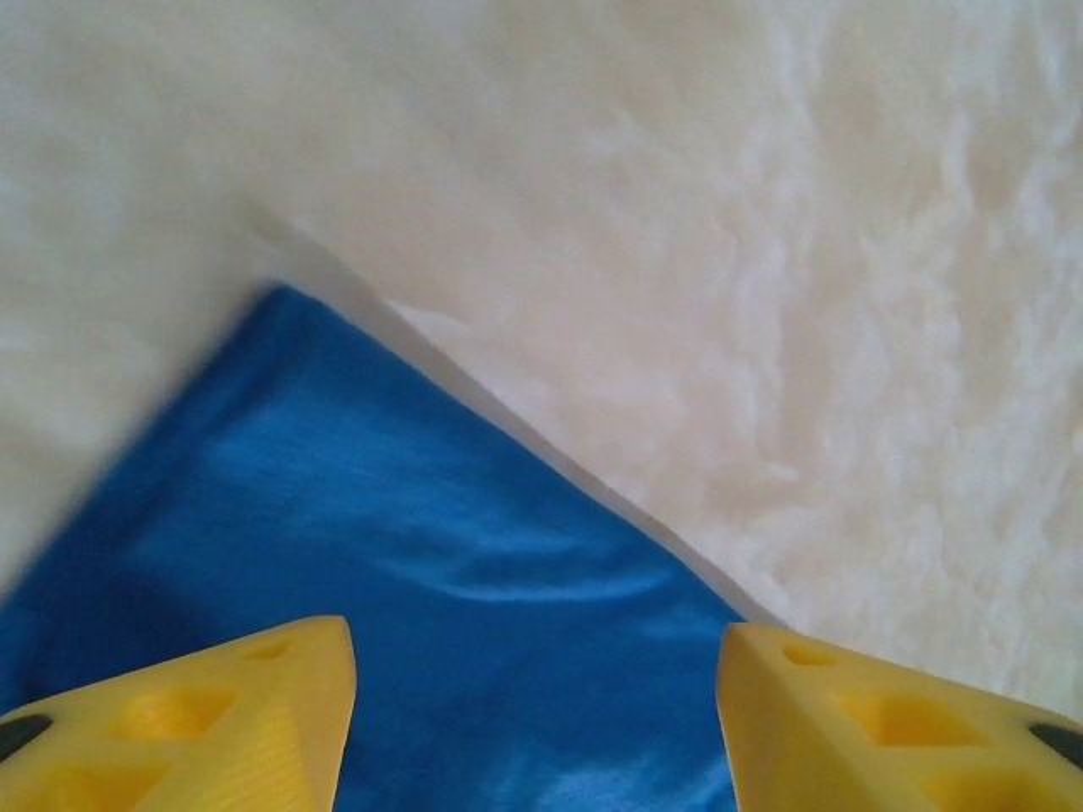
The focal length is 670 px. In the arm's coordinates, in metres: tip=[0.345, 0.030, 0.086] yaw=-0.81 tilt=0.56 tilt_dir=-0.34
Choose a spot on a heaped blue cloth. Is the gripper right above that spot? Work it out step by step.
Heaped blue cloth: pixel (535, 643)
Where the gripper would land: (392, 507)
Error right in the picture: about 0.036 m
Error up in the picture: about -0.043 m
Picture right, in the arm's axes = (cos(yaw), sin(yaw)) = (cos(-0.81), sin(-0.81)) = (0.689, -0.724)
Picture up, in the arm's axes = (-sin(yaw), cos(yaw)) = (0.724, 0.689)
Move = error right * picture right + error up * picture up = 0.036 * (0.689, -0.724) + (-0.043) * (0.724, 0.689) = (-0.006, -0.056) m
New position = tip + move = (0.345, 0.030) + (-0.006, -0.056) = (0.339, -0.026) m
Length of the move = sqrt((-0.006)^2 + (-0.056)^2) = 0.056 m
Lined up (within 0.02 m)? 0.056 >= 0.02, so no
